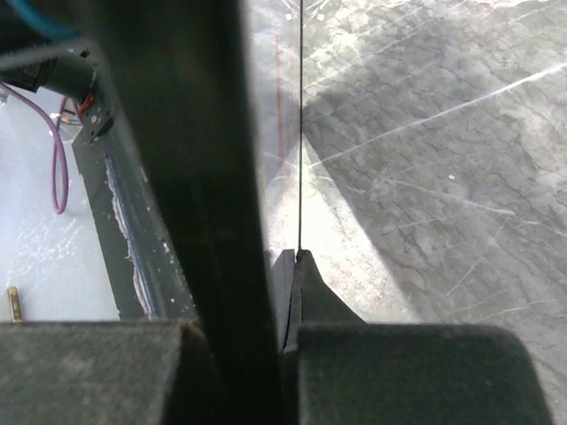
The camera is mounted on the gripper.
### Estimate the distance from the camera to the spot at pixel column 14, row 258. Roughly is fine.
66 cm

### Is the spot at pixel column 65, row 174 further away from the camera than the spot at pixel column 440, row 175?
yes

### is the spot at pixel column 104, row 119 further away than 30 cm from cam
yes

### Can you tell me whether the spot at pixel column 205, row 68 or the spot at pixel column 550, row 70 is closer to the camera?
the spot at pixel column 205, row 68

### How far is the spot at pixel column 451, row 120 from where the picture was taken? Roughly is fine.
27 cm

